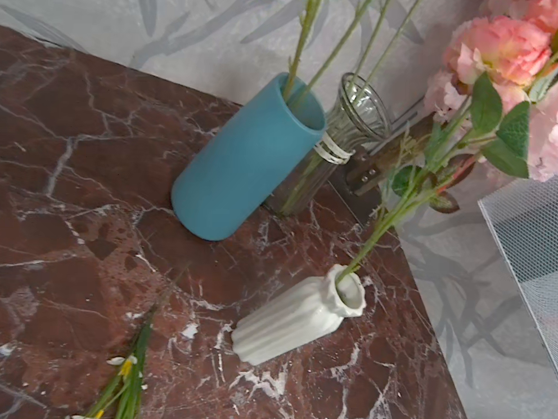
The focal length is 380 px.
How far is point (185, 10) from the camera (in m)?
0.53
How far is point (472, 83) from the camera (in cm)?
28.0
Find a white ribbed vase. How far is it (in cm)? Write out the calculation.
Location: (307, 311)
Edge pixels: (286, 291), (308, 342)
Apparent size = sqrt((308 - 286)^2 + (342 - 291)^2) = 56 px
Real size ≈ 5.7 cm
Distance = focal length * real size / apparent size = 380 * 5.7 / 56 = 38.7 cm
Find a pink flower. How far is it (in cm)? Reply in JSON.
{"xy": [502, 45], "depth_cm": 25.9}
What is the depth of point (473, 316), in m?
0.84
